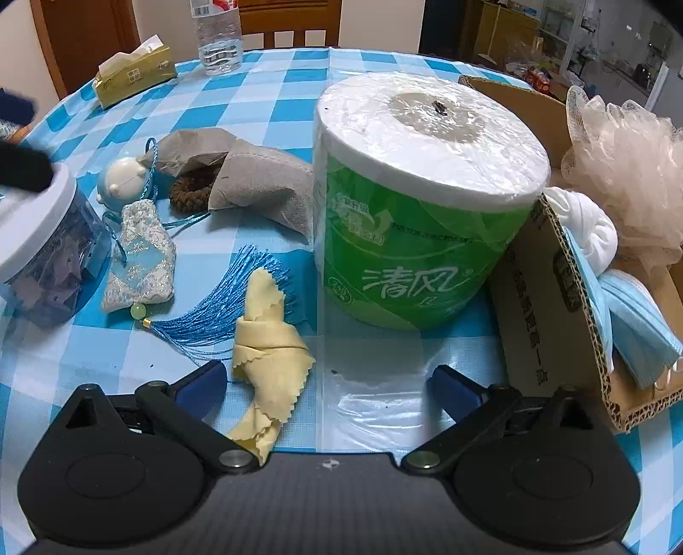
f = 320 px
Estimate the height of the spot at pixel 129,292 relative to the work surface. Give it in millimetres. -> 15
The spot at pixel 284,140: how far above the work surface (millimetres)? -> 0
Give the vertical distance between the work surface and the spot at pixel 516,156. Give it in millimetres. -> 96
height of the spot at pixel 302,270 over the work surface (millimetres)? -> 0
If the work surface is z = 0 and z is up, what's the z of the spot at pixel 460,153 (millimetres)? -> 96
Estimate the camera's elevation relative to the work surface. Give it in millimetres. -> 149
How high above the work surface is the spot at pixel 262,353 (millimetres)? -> 22
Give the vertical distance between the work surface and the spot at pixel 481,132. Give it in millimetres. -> 96
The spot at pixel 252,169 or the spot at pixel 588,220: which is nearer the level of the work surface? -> spot at pixel 252,169
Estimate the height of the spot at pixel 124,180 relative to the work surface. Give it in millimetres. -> 35
